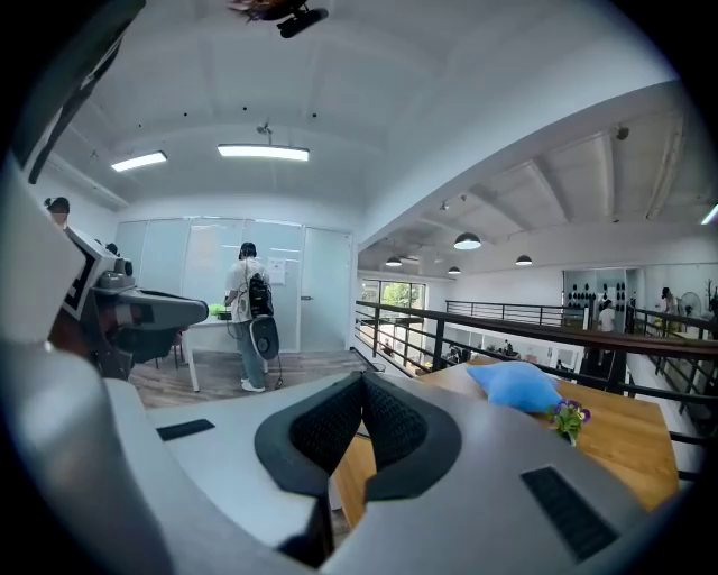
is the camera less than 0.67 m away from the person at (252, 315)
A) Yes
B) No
B)

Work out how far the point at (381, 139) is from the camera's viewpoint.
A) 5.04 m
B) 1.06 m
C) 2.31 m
C)

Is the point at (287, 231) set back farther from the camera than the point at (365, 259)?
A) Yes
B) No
B)

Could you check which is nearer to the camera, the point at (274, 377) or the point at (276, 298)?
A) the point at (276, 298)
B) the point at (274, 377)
B)

